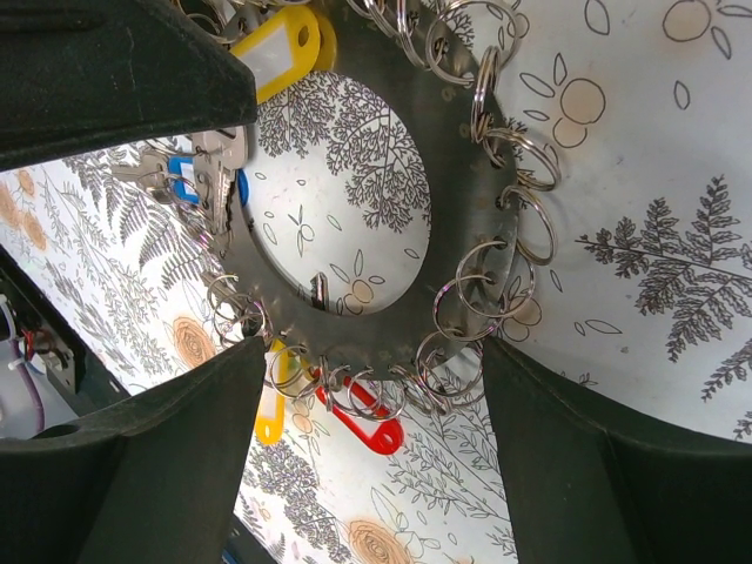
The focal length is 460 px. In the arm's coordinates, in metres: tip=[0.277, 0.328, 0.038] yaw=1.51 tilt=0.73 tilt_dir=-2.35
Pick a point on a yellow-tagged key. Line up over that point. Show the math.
Yellow-tagged key: at (280, 52)
Where the gripper would land: (403, 322)
Gap right in the picture ≈ -0.043 m
Gap up in the picture ≈ 0.087 m
Picture right, in the arm's axes = (cos(yaw), sin(yaw)) = (cos(1.51), sin(1.51)) = (0.061, 0.998)
Picture up, in the arm's axes = (-sin(yaw), cos(yaw)) = (-0.998, 0.061)
Move = gap right × picture right + gap up × picture up = -0.043 × (0.061, 0.998) + 0.087 × (-0.998, 0.061) = (-0.089, -0.038) m
Goal = tip + move = (0.277, 0.328) + (-0.089, -0.038) = (0.188, 0.290) m
Length of the move = √((-0.089)² + (-0.038)²) = 0.097 m
Lined up to begin with (within 0.02 m)? 0.097 ≥ 0.02, so no
